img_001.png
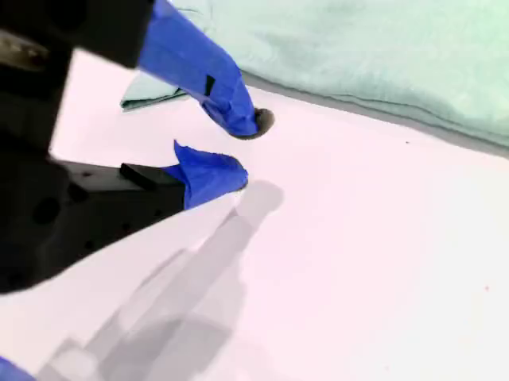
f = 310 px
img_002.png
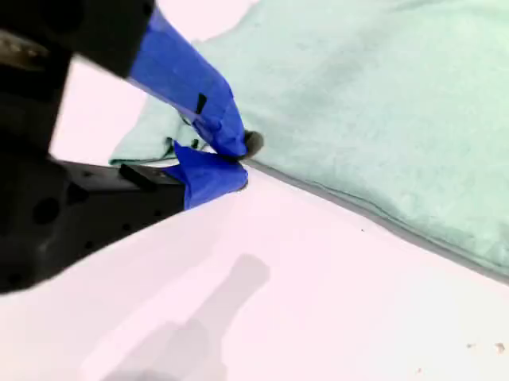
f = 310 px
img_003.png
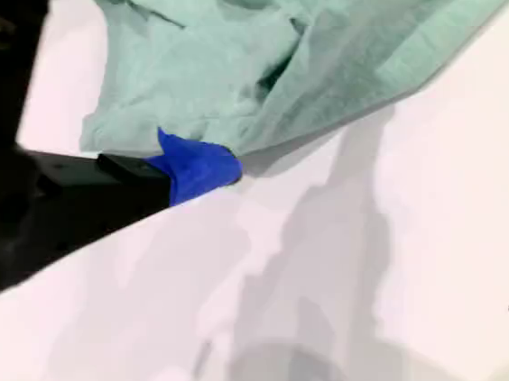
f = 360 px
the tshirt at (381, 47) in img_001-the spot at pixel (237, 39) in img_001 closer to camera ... the tshirt at (381, 47) in img_001
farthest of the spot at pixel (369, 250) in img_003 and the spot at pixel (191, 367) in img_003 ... the spot at pixel (191, 367) in img_003
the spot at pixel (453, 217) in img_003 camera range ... 127 millimeters
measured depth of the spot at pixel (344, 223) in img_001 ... 116 millimeters
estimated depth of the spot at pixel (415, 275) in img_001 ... 100 millimeters
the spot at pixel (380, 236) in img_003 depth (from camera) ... 138 millimeters
